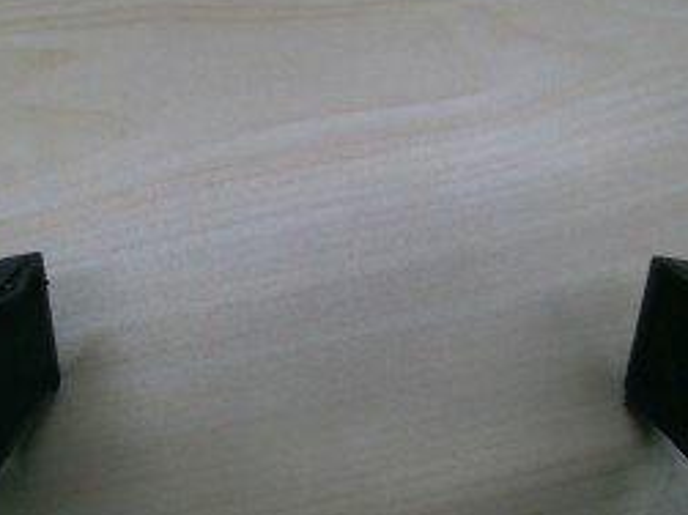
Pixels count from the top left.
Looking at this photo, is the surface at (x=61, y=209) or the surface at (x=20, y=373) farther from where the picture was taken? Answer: surface at (x=61, y=209)
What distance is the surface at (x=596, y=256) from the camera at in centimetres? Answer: 11.1
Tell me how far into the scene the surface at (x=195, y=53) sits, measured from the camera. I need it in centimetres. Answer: 12.5
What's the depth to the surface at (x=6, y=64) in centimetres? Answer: 12.1
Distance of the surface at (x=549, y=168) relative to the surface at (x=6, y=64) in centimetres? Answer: 11.4
